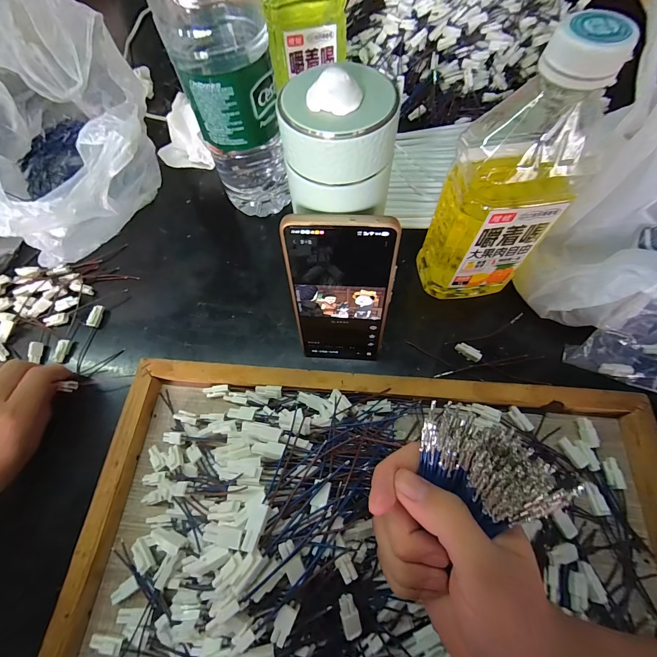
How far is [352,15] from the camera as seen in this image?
1.771 ft

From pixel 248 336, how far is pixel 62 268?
0.269 metres

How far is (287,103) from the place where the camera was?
0.180 metres

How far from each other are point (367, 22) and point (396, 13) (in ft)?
0.159

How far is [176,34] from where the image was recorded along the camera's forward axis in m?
0.271

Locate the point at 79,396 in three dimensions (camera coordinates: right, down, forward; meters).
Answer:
(-0.269, 0.074, 0.344)

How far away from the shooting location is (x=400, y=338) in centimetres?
34.7

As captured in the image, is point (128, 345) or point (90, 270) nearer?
point (128, 345)

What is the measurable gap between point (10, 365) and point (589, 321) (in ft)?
1.864

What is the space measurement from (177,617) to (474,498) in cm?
24.1

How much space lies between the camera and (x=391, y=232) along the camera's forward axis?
0.674ft

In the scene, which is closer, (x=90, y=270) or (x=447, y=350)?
(x=447, y=350)

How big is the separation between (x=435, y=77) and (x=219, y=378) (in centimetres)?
54.6

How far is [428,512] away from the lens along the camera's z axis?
0.489 ft

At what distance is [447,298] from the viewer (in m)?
0.365

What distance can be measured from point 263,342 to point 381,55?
1.641 ft

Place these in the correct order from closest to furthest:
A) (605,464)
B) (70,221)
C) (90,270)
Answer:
(605,464) < (70,221) < (90,270)

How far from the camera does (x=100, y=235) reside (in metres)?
0.406

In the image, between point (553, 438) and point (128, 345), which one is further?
point (128, 345)

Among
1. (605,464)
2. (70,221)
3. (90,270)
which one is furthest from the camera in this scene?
(90,270)

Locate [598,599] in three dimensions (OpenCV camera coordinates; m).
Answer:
(0.203, 0.204, 0.234)

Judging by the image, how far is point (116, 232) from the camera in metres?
0.426

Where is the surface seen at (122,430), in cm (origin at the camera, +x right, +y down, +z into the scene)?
(-19.3, 9.7, 29.8)
